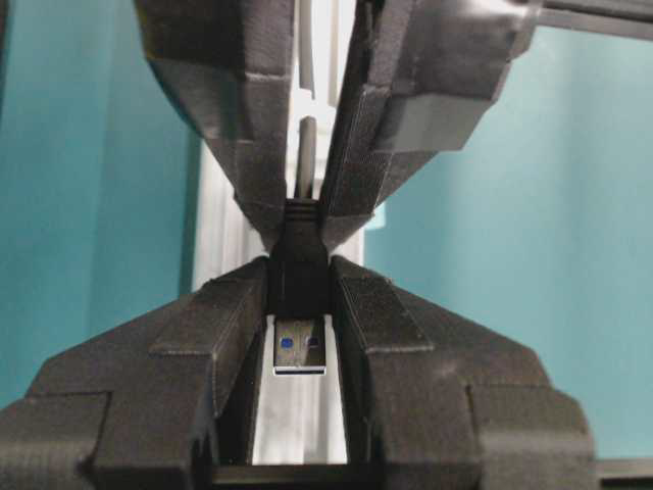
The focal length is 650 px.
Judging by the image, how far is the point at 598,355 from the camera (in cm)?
25.0

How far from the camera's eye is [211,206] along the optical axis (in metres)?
0.238

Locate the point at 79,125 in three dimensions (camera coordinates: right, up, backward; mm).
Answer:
(-95, 47, -263)

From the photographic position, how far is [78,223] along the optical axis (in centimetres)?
25.5

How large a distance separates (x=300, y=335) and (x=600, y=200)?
16.4 cm

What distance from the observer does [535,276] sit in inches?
10.03

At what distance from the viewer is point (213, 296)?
0.378 feet

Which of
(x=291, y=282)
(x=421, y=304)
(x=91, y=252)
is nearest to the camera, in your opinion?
(x=421, y=304)

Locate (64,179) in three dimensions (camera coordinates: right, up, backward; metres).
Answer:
(-0.099, 0.025, -0.259)

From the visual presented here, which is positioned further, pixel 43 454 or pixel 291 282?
pixel 291 282

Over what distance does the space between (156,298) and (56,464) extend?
0.184 metres

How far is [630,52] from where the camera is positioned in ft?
0.898

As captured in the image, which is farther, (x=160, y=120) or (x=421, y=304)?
(x=160, y=120)

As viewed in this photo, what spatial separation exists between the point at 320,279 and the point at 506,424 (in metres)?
0.088

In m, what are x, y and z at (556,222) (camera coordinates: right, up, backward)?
(0.097, 0.007, -0.259)

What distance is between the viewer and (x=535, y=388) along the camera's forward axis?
7.8 cm

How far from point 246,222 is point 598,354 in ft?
0.473

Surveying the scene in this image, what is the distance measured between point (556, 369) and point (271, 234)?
0.147 metres

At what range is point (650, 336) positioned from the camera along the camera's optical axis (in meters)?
0.251

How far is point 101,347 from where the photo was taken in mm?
90

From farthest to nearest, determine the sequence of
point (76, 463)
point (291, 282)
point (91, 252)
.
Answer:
point (91, 252)
point (291, 282)
point (76, 463)

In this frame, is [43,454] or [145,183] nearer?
[43,454]

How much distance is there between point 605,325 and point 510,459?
206mm
